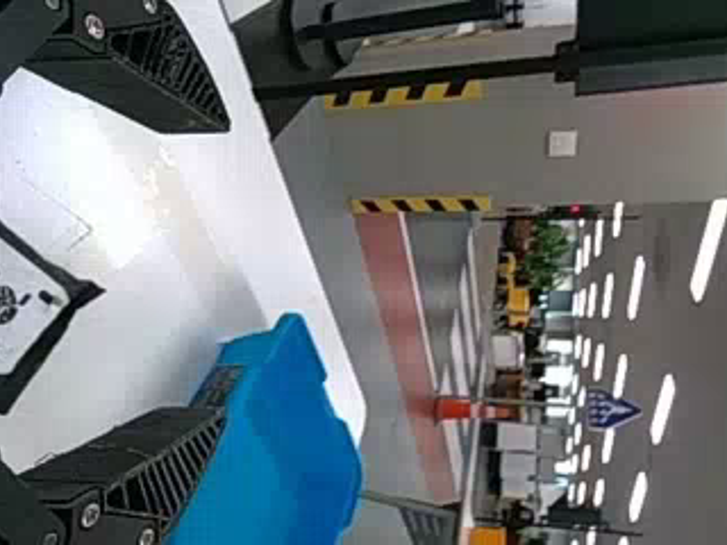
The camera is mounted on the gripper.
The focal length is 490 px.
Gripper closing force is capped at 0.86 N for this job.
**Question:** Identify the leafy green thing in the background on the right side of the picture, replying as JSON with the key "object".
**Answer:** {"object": "plant"}

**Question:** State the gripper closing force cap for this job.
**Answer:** 0.86 N

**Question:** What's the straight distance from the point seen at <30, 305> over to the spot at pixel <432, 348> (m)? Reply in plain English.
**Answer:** About 4.77 metres, straight-line.

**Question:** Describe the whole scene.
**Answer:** A robot gripper's black ribbed fingers reach in from the left over a white surface, with a blue plastic container near the lower one. Beyond is a large indoor space with a grey and red floor, yellow-and-black striped markings and rows of bright ceiling lights. The view is turned on its side.

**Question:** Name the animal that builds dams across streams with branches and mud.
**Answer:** The beaver

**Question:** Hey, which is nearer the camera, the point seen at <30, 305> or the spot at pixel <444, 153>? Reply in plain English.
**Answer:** The point seen at <30, 305> sits closer.

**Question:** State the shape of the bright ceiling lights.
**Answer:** They are long, thin strips.

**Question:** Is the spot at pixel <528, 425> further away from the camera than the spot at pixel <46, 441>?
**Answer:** Yes.

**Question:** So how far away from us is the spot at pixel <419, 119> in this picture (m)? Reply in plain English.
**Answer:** Around 2.39 metres.

